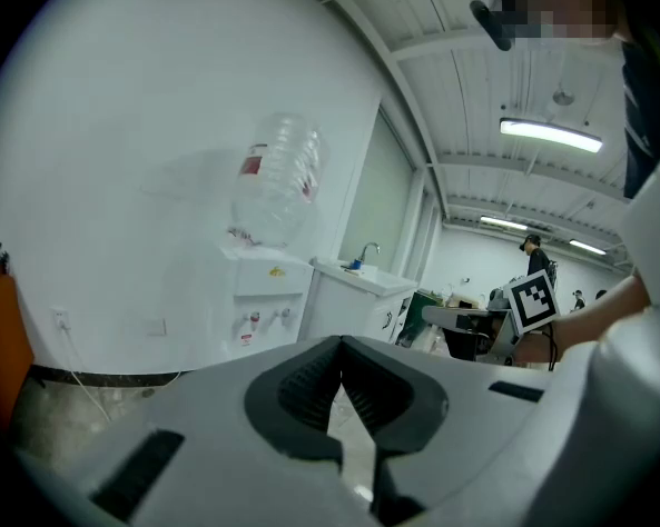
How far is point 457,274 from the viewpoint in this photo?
4.26 m

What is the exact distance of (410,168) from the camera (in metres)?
2.34

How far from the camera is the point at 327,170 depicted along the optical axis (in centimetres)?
99.5

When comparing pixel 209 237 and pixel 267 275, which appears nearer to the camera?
pixel 267 275

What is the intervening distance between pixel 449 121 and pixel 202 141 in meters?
2.67

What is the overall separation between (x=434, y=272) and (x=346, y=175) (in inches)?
186.76

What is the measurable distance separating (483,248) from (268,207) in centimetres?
580.0

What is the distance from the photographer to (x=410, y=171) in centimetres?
238.2

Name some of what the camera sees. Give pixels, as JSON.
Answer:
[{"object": "person", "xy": [535, 259]}]

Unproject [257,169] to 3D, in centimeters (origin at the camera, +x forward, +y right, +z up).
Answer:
(43.3, -21.5, 27.4)

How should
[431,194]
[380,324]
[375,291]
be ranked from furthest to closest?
[431,194] → [380,324] → [375,291]

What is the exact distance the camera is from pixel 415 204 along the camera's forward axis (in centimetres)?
246.0

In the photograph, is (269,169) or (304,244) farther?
(304,244)

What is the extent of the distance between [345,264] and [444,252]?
4625mm

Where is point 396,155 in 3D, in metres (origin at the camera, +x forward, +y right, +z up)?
(1.899, 0.887, 1.457)

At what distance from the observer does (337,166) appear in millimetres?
1045

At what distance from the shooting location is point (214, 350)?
1.486 feet

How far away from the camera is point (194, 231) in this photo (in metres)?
0.59
